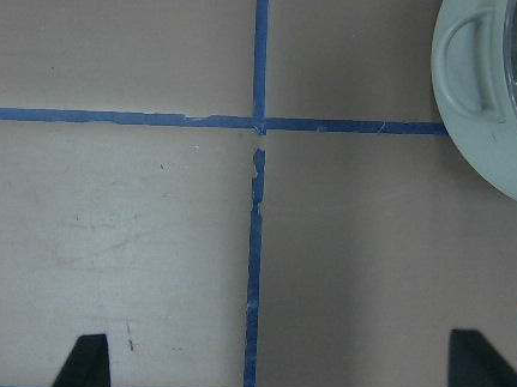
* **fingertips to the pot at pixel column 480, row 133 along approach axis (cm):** 23
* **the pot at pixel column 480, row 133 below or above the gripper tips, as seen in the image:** above
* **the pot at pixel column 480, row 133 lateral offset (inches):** 6 to the right
